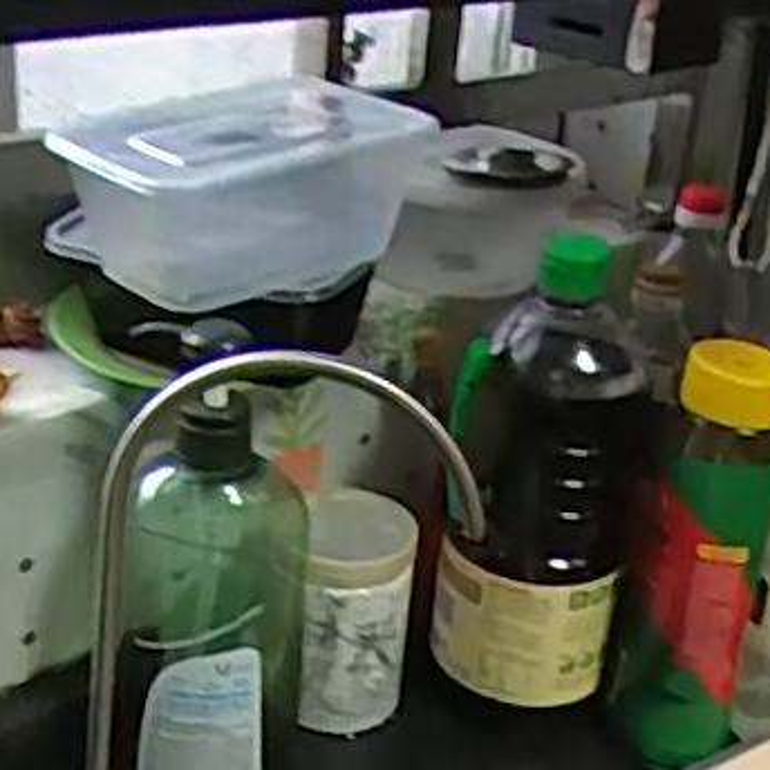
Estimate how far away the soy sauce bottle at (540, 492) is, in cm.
70.1
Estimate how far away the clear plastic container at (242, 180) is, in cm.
62.3
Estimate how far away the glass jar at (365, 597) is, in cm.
74.2
